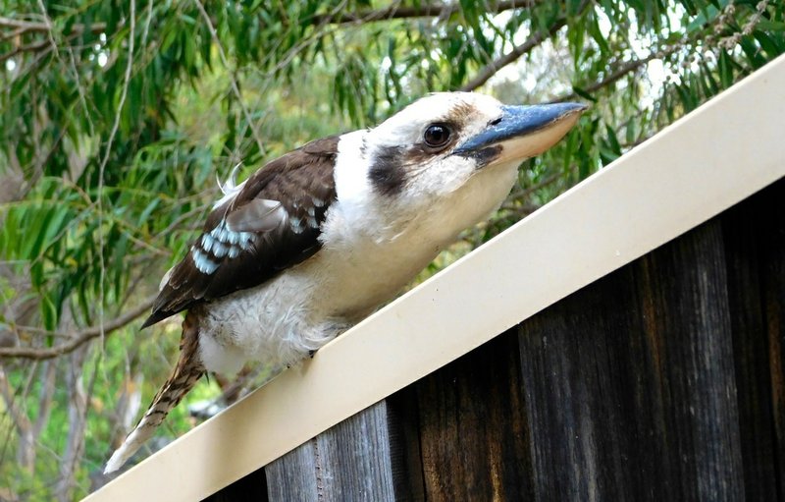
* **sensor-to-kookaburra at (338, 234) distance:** 97.7 cm
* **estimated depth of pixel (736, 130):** 69.9 cm
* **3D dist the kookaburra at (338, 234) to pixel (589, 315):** 25.9 cm
